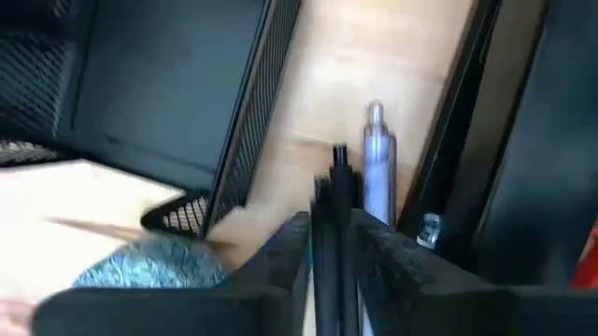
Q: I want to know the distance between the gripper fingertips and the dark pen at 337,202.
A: 2.4cm
